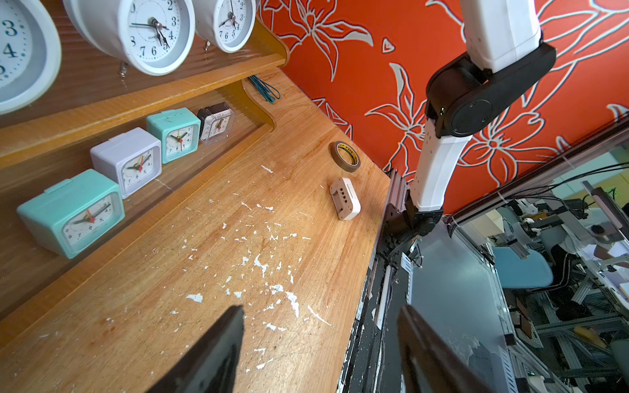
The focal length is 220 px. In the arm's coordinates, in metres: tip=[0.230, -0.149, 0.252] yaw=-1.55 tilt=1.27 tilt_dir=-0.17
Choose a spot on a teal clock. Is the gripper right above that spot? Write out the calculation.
Teal clock: pixel (70, 215)
Going straight down, the gripper lands at: (202, 371)
Error right in the picture ~ -0.155 m
Error up in the picture ~ 0.087 m
Picture right, in the arm's axes = (cos(yaw), sin(yaw)) = (cos(-1.55), sin(-1.55)) = (0.021, -1.000)
Picture up, in the arm's axes = (-sin(yaw), cos(yaw)) = (1.000, 0.021)
Move = error right * picture right + error up * picture up = -0.155 * (0.021, -1.000) + 0.087 * (1.000, 0.021) = (0.084, 0.157) m
New position = tip + move = (0.230, -0.149) + (0.084, 0.157) = (0.314, 0.008) m
Distance to move = sqrt(0.084**2 + 0.157**2) = 0.178 m
Lined up (within 0.02 m)? 0.178 >= 0.02, so no
